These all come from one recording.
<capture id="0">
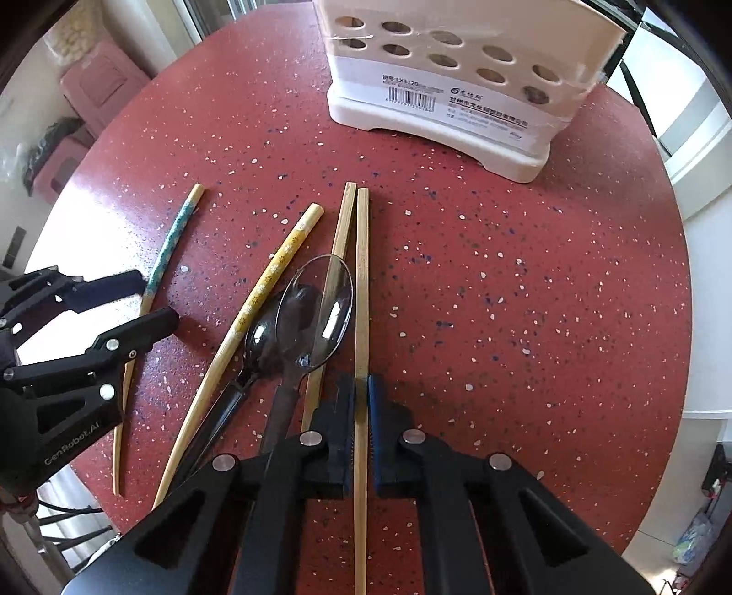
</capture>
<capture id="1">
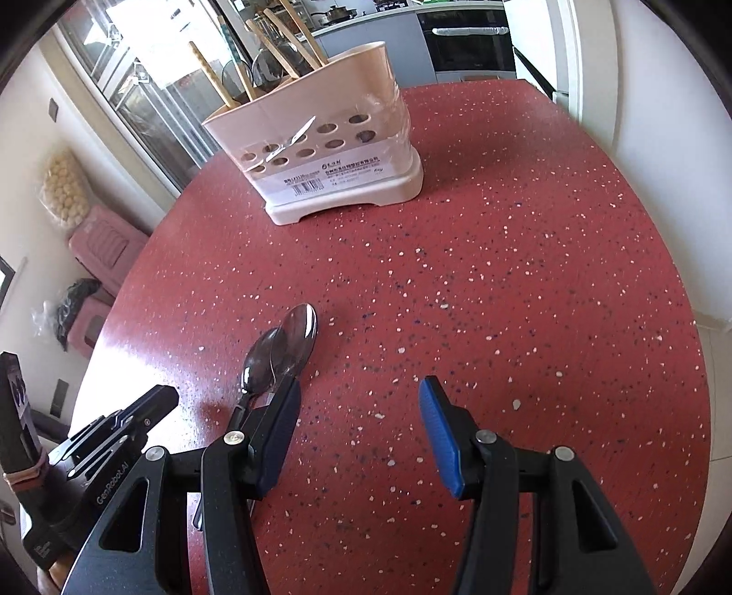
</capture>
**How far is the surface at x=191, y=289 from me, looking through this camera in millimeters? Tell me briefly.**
273 mm.

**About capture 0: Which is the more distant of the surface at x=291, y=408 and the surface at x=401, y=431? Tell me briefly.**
The surface at x=291, y=408 is deeper.

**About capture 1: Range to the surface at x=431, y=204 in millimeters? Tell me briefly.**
The depth is 211 mm.

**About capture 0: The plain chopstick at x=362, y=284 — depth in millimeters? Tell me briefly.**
135 mm or so.

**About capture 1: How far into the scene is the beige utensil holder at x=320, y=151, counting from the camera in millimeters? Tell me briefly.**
Roughly 188 mm from the viewpoint.

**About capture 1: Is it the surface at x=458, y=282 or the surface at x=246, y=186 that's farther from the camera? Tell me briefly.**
The surface at x=246, y=186 is further away.

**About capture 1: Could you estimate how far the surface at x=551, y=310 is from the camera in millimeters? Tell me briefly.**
It's roughly 137 mm from the lens.

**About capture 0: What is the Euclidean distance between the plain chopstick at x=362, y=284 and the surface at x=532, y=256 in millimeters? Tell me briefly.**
roughly 100 mm

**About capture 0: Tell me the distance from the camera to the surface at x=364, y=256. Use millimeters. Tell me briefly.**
Maybe 138 mm.

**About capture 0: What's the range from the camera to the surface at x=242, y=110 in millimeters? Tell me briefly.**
It's roughly 178 mm from the lens.

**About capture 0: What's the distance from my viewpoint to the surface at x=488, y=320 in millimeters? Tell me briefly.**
131 mm or so.

